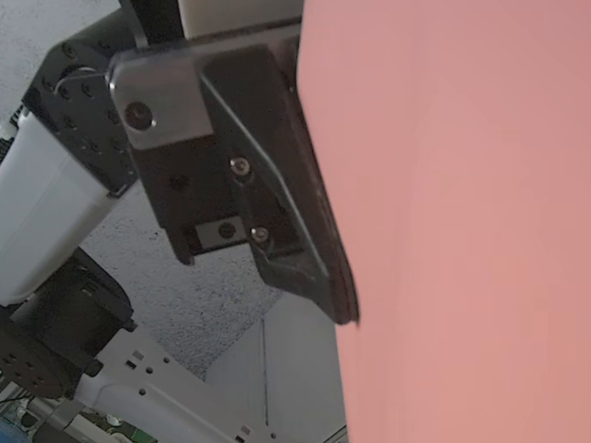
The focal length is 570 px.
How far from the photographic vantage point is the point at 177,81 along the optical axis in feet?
0.597

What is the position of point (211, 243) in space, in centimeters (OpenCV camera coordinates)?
(-2.9, 1.0, 22.2)

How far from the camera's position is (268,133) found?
16.0cm

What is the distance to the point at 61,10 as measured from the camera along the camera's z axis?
0.715m

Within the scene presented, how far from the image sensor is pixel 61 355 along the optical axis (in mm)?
453

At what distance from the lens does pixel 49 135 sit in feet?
1.125

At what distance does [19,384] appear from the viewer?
46.0 cm

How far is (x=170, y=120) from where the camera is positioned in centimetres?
18.8

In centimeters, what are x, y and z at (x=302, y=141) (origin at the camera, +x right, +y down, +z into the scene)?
(0.3, -1.8, 15.6)

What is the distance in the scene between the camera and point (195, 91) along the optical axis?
0.599 feet

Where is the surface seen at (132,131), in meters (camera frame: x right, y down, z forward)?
(-0.046, -0.022, 0.191)

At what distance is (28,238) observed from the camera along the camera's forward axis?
408 mm
